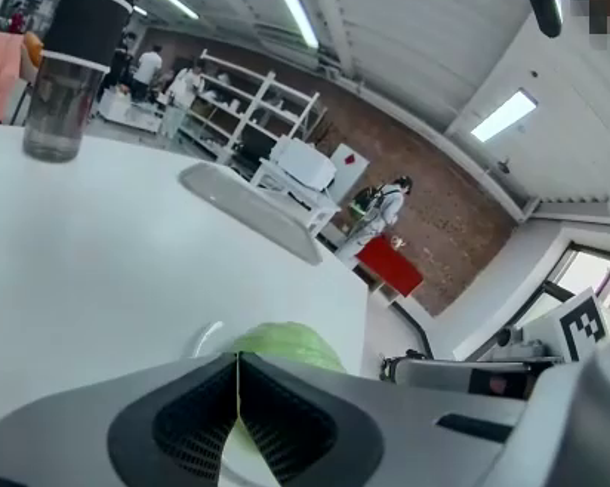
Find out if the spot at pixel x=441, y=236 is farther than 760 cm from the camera No.
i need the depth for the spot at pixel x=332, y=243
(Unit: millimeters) 4060 mm.
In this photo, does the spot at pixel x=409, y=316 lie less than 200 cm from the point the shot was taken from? No.
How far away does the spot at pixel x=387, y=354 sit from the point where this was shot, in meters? 2.255 m.
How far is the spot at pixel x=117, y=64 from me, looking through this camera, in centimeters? 263.5 cm.
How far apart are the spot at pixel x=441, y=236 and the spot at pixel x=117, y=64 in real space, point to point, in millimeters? 6769 mm.
